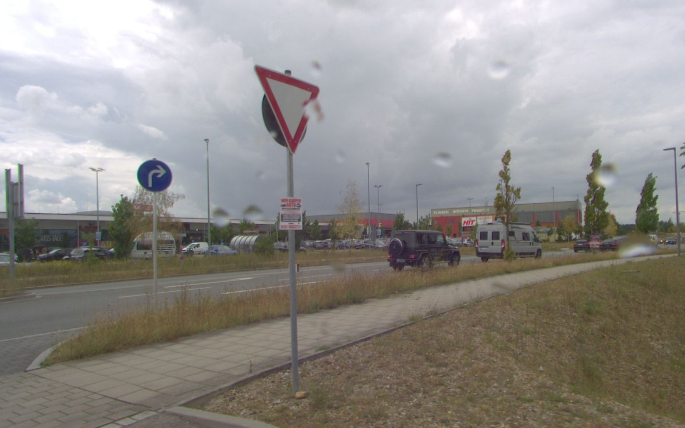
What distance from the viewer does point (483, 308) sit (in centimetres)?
827

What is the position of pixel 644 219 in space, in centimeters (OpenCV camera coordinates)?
(2590, 47, 3577)

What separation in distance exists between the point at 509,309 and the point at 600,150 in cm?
2669

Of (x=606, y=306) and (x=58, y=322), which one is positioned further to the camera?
(x=606, y=306)

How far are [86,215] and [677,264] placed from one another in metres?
74.0

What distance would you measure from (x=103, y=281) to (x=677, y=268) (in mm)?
28703

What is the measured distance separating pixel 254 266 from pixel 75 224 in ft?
194

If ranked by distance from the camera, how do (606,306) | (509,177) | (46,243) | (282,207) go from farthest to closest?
(46,243), (282,207), (509,177), (606,306)

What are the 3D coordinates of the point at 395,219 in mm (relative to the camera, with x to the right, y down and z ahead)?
(6790, 744, 54620)

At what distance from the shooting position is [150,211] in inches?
1141

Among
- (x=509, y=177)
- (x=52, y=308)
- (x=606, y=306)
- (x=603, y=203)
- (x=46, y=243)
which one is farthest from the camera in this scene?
(x=46, y=243)

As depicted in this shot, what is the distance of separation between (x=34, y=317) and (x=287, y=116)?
29.5 ft

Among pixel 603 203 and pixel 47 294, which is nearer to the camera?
pixel 47 294

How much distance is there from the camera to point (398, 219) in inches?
2151

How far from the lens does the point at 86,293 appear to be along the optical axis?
1414cm

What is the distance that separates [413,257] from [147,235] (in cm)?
1805

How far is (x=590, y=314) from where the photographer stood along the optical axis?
8.92 meters

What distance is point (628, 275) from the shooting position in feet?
49.0

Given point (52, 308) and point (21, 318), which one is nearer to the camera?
point (21, 318)

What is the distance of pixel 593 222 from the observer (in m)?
29.1

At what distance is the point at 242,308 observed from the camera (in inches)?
354

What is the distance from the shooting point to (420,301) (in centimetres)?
975

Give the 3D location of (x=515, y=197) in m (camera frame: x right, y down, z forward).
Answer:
(8.61, -0.79, 21.17)
